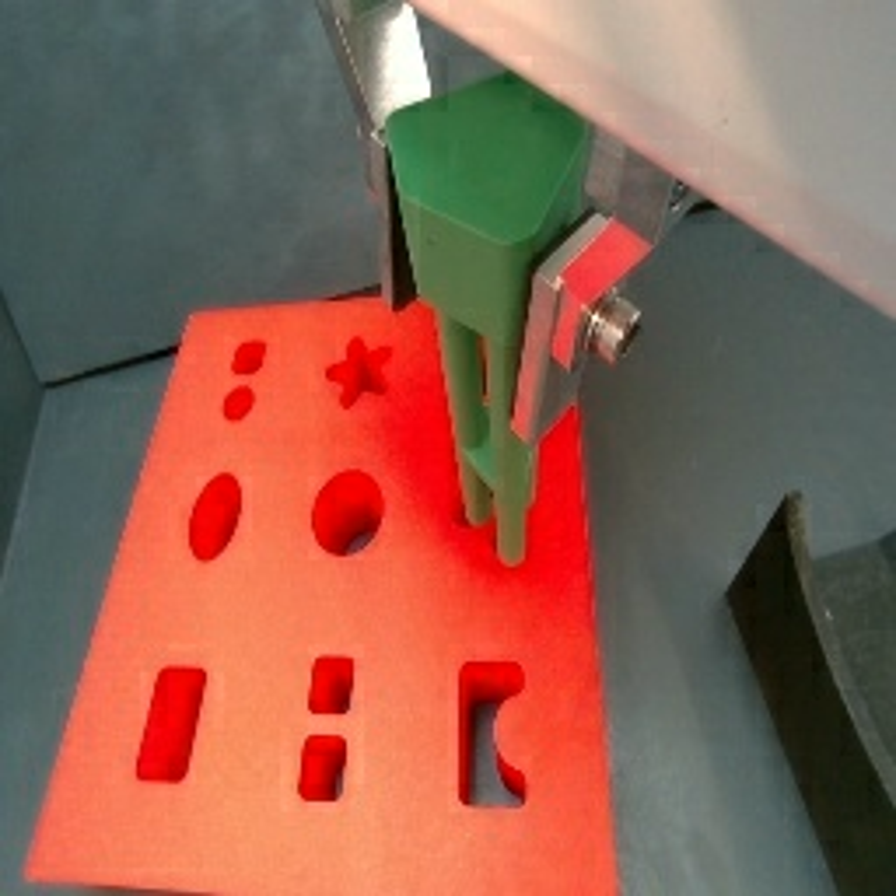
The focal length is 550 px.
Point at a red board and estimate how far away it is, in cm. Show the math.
Pixel: (299, 631)
Edge pixels: (106, 596), (589, 596)
Apparent span = 589 - 106 = 483 px
Real span ~ 22.7 cm
Distance = focal length * real span / apparent span = 550 * 22.7 / 483 = 25.8 cm
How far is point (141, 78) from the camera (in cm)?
35.8
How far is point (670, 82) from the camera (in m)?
0.072
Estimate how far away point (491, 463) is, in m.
0.185
